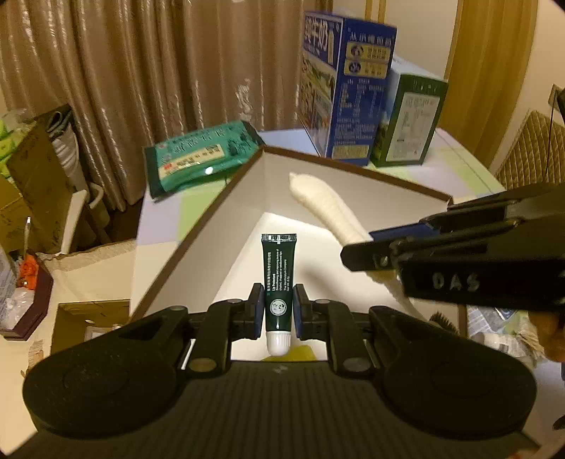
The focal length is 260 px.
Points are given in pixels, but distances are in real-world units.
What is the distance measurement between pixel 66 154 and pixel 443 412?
1393mm

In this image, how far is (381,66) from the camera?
13.60 inches

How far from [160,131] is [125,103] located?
266 millimetres

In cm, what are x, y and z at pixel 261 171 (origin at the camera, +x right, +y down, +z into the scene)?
(-2.6, -6.9, 33.7)

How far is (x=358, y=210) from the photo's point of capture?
1.107 feet

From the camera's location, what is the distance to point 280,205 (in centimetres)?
38.2

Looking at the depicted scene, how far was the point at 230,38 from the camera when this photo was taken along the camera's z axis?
3.346 feet

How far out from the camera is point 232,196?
292mm

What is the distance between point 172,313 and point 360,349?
6.3 centimetres

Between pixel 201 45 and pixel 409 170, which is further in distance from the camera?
pixel 201 45

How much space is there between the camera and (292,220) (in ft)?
1.286

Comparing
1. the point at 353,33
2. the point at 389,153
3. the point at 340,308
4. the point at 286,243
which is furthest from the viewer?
the point at 389,153

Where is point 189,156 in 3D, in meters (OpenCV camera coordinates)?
(-0.164, -0.120, 0.438)

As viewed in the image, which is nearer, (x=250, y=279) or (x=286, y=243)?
(x=286, y=243)

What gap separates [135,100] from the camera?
1.076 m

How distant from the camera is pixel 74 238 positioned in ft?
2.642

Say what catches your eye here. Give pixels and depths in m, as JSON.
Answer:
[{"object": "dark green tube", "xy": [278, 279], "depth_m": 0.126}]

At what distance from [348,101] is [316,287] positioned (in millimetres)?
300
